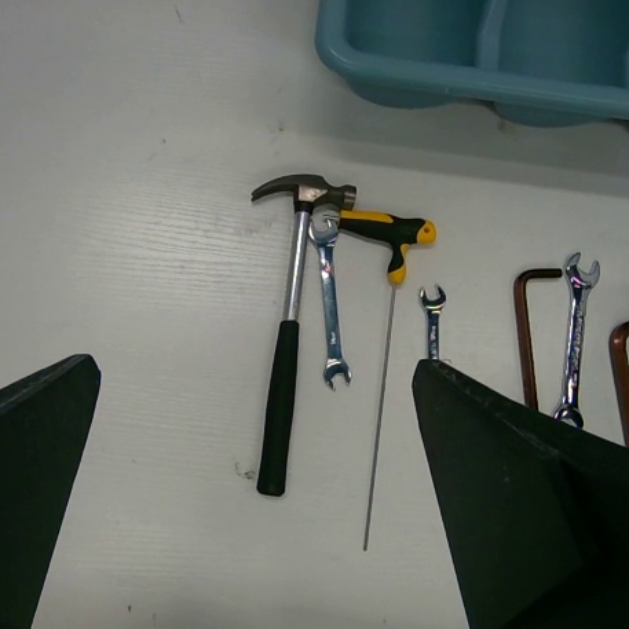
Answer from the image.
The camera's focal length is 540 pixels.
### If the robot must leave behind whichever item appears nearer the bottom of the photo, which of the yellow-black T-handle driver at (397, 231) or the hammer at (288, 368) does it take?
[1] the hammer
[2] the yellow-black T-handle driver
[2]

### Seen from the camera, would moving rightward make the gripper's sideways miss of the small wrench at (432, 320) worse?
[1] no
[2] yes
[1]

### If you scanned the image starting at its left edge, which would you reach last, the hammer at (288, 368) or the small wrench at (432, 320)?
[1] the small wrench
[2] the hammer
[1]

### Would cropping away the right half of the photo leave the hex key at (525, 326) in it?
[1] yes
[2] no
[2]

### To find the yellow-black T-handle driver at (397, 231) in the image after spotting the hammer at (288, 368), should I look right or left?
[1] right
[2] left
[1]

